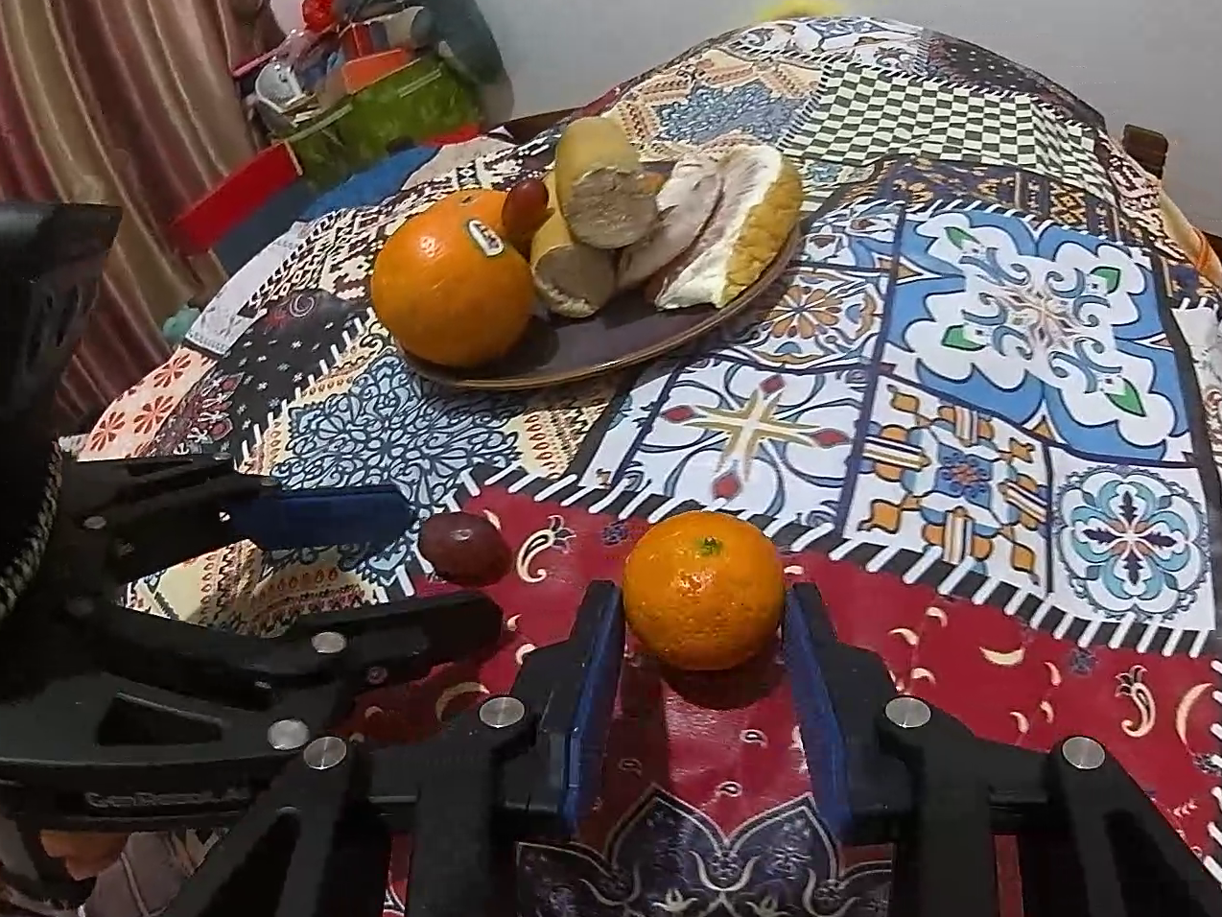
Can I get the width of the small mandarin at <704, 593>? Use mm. About 33 mm
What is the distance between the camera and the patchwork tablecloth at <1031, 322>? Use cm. About 21.0 cm
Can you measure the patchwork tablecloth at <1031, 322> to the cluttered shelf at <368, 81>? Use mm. About 1677 mm
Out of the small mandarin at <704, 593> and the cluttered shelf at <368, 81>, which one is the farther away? The cluttered shelf
